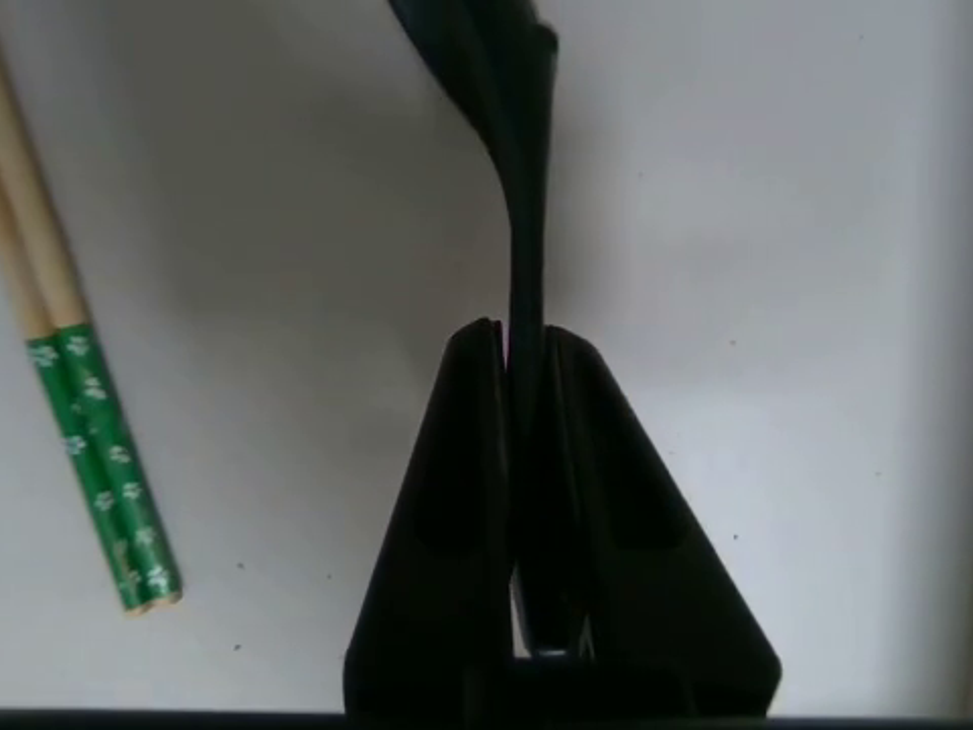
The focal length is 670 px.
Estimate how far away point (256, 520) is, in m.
0.178
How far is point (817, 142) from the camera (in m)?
0.163
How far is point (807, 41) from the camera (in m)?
0.155
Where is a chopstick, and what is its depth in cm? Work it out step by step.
Pixel: (21, 226)
Endpoints: (14, 310), (77, 288)
Size in pixels = sqrt((77 - 14)**2 + (310 - 288)**2) = 67 px
Physical size ~ 1.5 cm
Depth = focal length * physical size / size in pixels = 670 * 1.5 / 67 = 15.0 cm
